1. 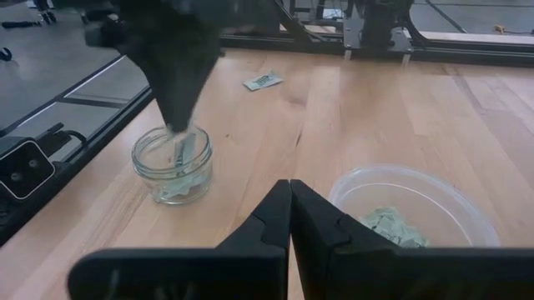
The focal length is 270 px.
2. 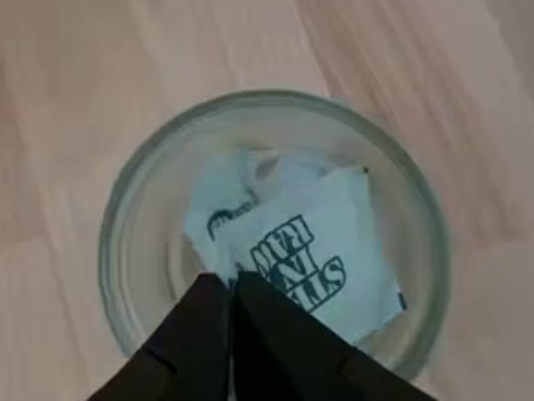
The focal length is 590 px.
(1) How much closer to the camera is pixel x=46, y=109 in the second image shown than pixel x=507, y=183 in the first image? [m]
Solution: 0.090
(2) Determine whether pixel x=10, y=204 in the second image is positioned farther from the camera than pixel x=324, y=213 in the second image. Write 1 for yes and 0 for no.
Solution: 1
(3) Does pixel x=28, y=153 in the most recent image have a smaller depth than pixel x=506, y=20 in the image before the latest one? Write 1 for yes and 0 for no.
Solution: 1
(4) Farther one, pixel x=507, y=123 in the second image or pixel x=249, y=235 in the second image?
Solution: pixel x=507, y=123 in the second image
